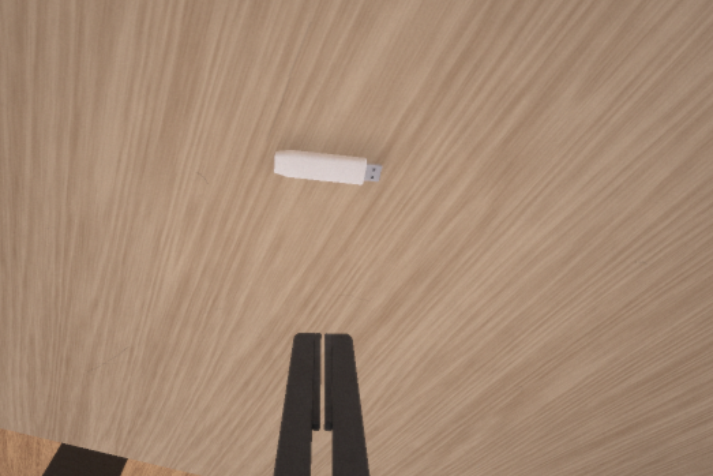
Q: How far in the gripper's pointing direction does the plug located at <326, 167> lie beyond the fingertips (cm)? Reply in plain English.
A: Depth-wise, along the approach, the plug located at <326, 167> lies in front of the fingers by 5.9 centimeters.
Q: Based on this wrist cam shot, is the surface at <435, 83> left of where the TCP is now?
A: no
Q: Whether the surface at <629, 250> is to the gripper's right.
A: yes
